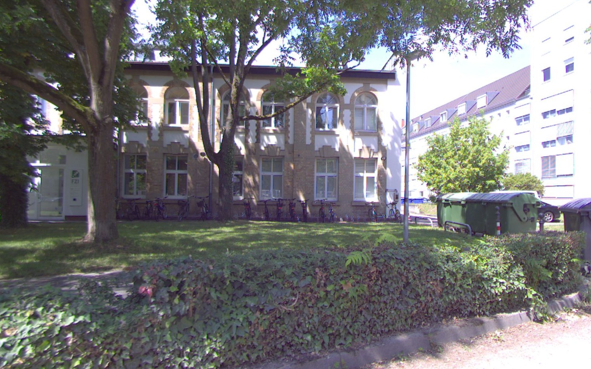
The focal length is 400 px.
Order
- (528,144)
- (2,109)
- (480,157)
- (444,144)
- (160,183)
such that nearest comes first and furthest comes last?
(2,109) → (160,183) → (480,157) → (444,144) → (528,144)

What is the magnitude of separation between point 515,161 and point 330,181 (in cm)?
3440

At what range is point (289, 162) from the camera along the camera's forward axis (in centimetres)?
2103

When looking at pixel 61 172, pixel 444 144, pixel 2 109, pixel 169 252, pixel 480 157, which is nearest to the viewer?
pixel 169 252

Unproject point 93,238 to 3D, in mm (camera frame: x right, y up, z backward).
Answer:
(-3961, -1021, -8027)

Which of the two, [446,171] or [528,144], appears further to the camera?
[528,144]

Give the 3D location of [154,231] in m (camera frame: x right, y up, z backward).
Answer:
(-3.85, -1.23, -11.10)

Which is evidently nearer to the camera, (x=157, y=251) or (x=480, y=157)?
(x=157, y=251)

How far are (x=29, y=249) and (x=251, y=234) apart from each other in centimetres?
483

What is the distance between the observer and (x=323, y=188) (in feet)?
70.0

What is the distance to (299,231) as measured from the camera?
1166 centimetres

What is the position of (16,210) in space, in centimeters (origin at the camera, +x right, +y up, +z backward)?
(-909, -81, -1345)

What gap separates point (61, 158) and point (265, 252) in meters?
17.9

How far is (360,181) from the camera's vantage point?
21.8 meters

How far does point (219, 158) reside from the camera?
1528 centimetres

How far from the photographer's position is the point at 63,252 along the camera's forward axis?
7326 mm

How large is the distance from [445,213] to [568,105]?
35.6 meters

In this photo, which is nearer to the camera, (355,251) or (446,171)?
(355,251)

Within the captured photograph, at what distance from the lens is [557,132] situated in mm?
39483

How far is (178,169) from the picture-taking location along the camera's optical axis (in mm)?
21144

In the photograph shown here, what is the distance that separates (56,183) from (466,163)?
29.1 metres

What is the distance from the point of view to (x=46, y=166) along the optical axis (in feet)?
68.0

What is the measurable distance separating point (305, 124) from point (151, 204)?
8.52m
